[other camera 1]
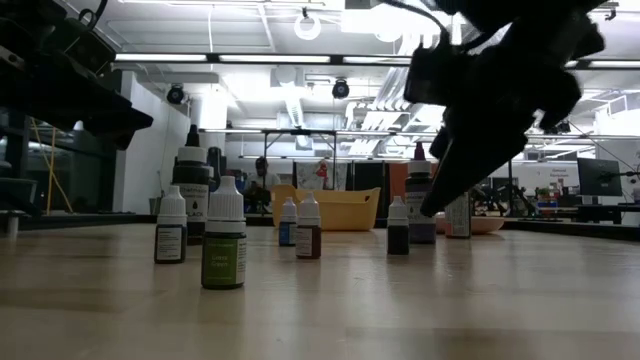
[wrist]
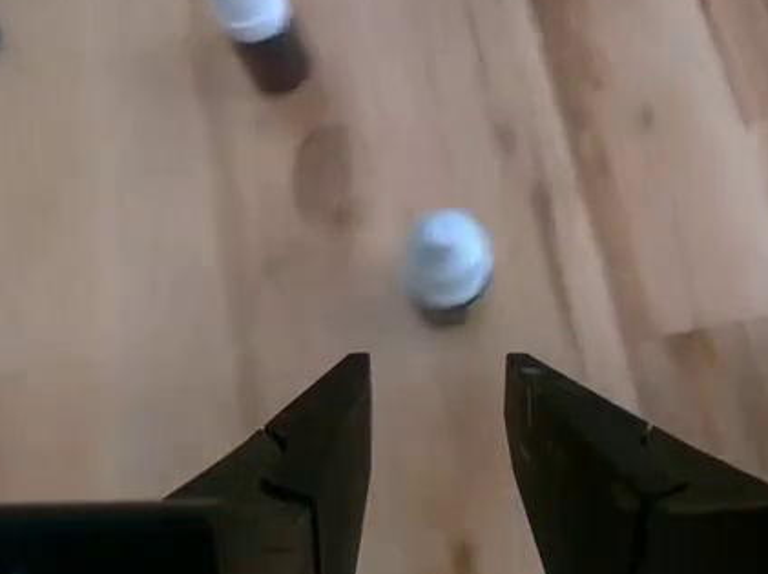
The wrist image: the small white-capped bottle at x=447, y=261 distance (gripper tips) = 2 cm
